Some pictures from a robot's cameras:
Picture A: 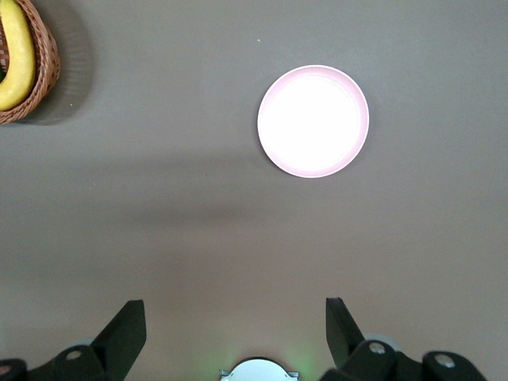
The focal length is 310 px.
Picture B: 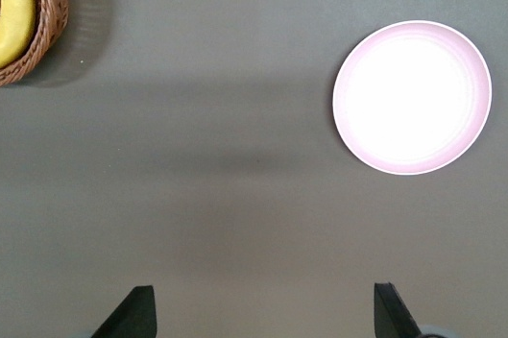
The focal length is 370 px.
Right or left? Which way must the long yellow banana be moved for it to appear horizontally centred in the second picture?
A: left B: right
B

